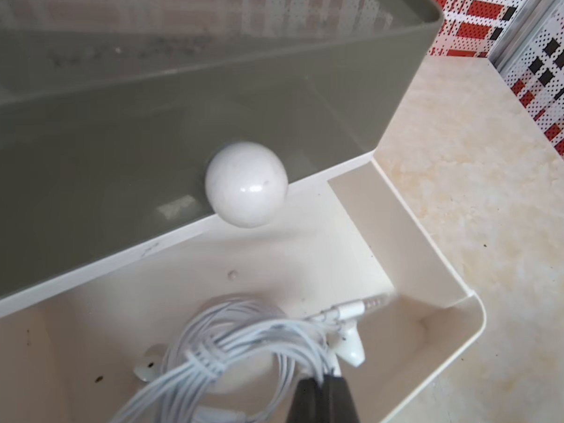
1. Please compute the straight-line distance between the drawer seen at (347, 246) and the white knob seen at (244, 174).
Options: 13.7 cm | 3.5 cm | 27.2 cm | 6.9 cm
13.7 cm
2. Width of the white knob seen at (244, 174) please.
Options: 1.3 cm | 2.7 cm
2.7 cm
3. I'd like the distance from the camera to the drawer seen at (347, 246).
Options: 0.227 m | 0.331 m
0.227 m
